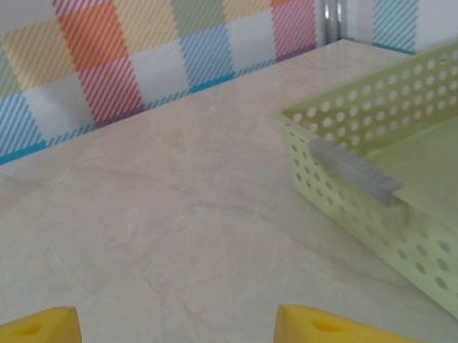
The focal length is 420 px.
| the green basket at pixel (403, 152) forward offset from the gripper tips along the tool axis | 29.8 centimetres |
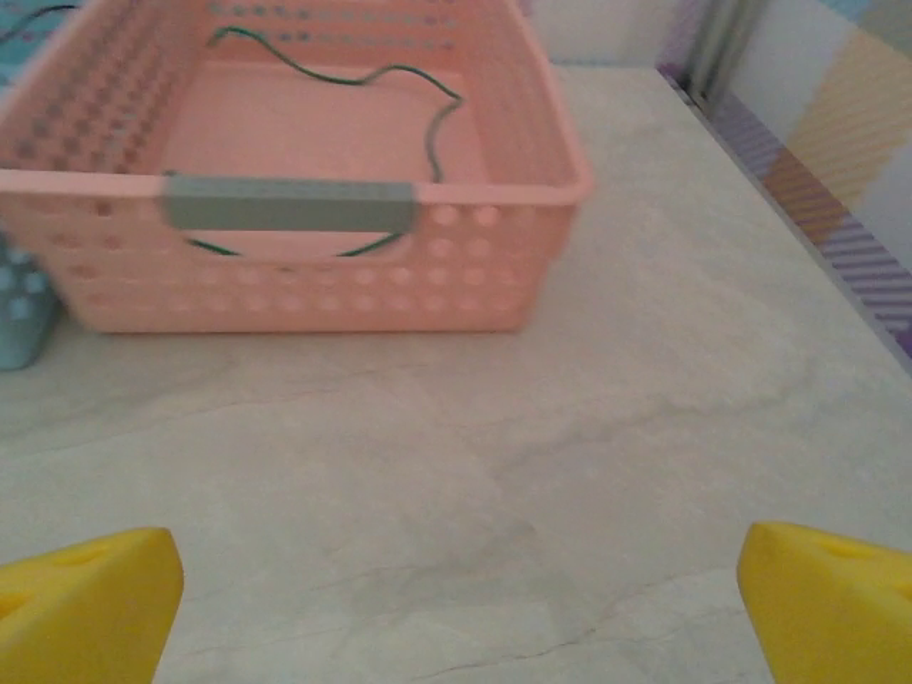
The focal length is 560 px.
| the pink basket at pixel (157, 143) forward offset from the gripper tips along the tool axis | 26.6 centimetres |
